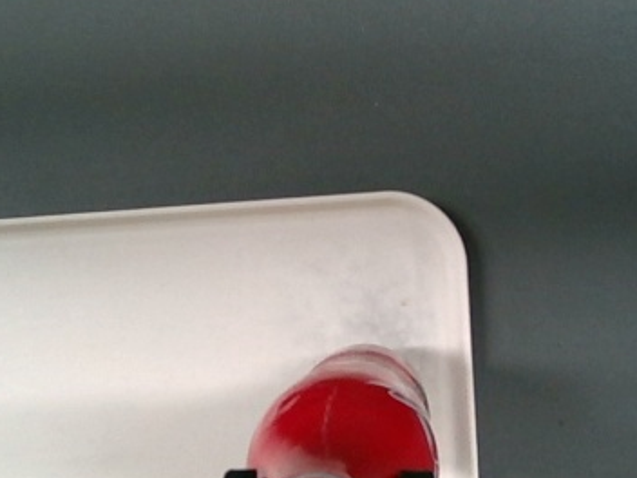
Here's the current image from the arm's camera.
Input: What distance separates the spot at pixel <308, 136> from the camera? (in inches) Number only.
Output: 13.0
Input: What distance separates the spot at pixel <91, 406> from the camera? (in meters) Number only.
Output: 0.337
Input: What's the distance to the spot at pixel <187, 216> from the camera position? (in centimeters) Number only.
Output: 33.7
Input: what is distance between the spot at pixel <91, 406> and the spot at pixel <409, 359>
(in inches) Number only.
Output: 6.1
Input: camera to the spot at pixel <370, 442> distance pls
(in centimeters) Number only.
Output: 15.4
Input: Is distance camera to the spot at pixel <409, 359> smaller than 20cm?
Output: nope
